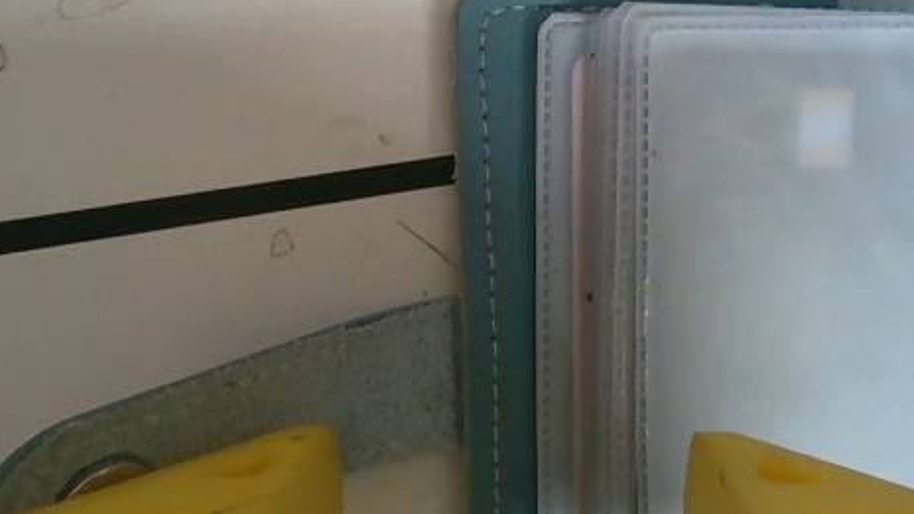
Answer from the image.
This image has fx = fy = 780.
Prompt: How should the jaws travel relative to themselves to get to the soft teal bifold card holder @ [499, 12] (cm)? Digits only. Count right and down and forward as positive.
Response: (-0.2, -4.7, +3.3)

